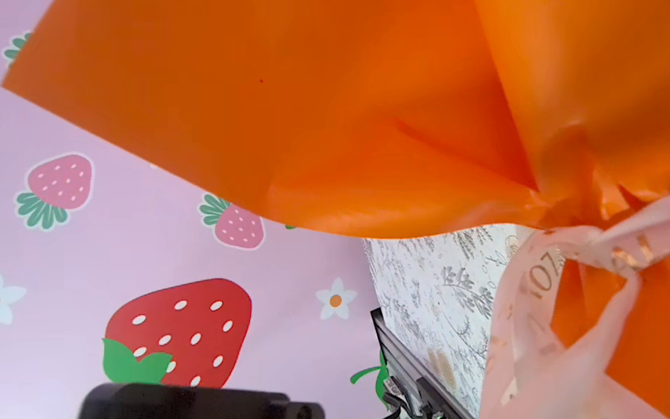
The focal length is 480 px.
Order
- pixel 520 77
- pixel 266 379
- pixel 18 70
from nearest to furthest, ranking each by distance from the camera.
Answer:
pixel 520 77 → pixel 18 70 → pixel 266 379

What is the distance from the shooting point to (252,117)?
14.2 centimetres

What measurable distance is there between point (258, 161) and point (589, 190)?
0.294 ft

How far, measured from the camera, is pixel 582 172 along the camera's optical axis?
0.331ft

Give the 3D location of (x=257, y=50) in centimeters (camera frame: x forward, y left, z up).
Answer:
(13.9, 1.9, 4.1)

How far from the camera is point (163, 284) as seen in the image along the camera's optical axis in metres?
0.75

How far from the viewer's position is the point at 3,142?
0.71 meters

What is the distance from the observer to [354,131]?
0.14 metres

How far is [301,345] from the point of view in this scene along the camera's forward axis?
793 millimetres

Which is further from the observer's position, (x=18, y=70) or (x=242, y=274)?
(x=242, y=274)

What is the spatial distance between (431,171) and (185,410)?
101 mm

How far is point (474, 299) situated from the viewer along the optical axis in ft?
1.17

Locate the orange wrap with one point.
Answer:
(456, 23)

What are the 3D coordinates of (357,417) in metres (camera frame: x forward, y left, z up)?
(0.817, -0.045, -0.316)

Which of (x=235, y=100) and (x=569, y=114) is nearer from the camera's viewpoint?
(x=569, y=114)

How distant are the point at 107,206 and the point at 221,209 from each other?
13.4cm

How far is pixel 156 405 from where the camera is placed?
6.17 inches

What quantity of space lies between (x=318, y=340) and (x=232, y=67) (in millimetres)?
696
